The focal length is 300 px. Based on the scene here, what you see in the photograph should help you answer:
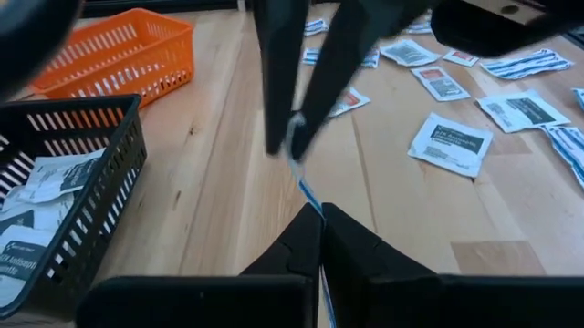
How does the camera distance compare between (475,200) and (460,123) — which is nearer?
(475,200)

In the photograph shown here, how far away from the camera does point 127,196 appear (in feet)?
0.70

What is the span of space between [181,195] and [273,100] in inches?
6.06

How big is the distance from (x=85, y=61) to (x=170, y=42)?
0.12m

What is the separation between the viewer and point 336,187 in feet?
0.71

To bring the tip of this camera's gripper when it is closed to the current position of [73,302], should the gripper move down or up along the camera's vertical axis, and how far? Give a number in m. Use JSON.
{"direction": "down", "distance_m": 0.053}

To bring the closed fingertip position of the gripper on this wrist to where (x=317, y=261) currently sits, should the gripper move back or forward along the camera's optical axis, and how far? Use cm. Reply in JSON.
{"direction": "back", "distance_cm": 4.5}

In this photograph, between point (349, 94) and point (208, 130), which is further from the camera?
point (349, 94)

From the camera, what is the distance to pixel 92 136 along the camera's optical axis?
23.4 cm

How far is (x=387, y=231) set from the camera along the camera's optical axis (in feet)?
0.62

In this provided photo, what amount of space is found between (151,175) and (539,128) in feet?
1.06

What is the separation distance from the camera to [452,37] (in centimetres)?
13.6

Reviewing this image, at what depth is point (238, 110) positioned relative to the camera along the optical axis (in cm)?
29.1

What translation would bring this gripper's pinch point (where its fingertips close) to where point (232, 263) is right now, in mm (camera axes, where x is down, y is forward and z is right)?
(40, 71, -48)

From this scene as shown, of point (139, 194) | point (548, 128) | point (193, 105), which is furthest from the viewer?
point (193, 105)

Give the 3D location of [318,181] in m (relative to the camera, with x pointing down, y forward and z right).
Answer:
(0.011, 0.221, 0.018)

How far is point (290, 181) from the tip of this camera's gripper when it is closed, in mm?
114

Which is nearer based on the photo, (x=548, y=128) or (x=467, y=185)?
(x=467, y=185)

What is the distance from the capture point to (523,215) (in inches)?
7.48

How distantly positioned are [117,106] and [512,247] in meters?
0.28

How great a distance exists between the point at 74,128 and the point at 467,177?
303 mm

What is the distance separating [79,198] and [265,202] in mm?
109

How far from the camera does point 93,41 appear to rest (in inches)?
12.78

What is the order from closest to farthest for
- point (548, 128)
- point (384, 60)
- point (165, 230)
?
point (165, 230)
point (548, 128)
point (384, 60)

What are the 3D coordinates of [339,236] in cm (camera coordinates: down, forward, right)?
(1.8, 7.7, 1.2)

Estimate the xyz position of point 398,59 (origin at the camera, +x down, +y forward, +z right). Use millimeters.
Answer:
(-124, 340, 120)

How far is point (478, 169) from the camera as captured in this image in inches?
8.59
